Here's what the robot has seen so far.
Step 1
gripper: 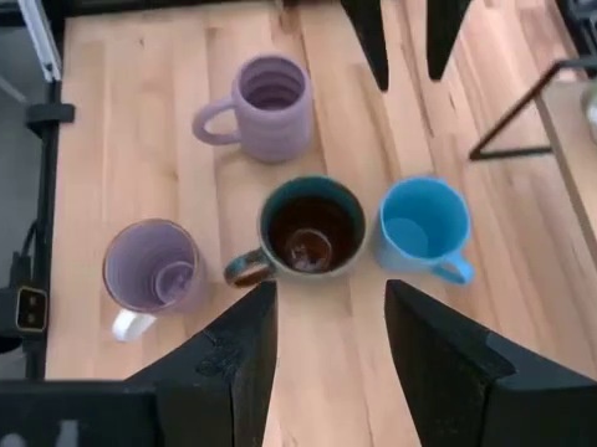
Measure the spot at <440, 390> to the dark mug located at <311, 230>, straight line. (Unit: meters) about 0.388m
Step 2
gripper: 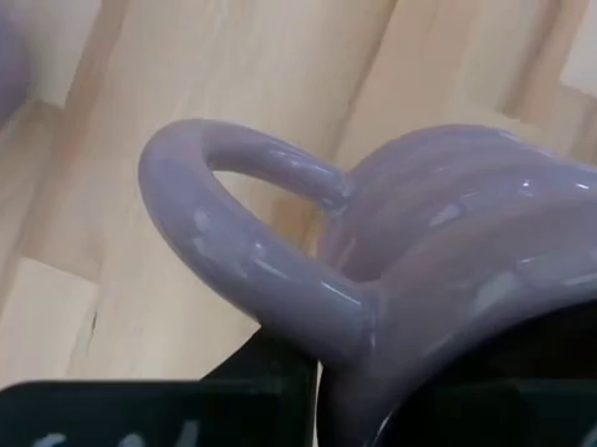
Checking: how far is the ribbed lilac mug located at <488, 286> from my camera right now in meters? about 0.064m
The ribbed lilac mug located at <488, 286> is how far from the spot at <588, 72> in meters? about 0.208m
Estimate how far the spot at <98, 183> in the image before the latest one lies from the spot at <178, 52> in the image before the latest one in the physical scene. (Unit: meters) about 0.215m
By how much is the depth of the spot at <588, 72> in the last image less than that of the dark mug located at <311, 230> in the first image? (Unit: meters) 0.254m
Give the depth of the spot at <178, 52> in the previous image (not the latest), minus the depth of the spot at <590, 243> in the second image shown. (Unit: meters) 0.497m
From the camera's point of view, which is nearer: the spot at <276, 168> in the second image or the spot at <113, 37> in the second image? the spot at <276, 168> in the second image
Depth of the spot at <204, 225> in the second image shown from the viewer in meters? about 0.067m
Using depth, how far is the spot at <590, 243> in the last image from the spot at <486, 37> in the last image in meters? about 0.178m
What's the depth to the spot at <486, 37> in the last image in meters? about 0.205m
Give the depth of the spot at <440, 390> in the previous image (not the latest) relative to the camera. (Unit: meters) about 0.074m
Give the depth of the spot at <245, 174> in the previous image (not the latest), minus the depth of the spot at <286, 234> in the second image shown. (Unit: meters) 0.298m
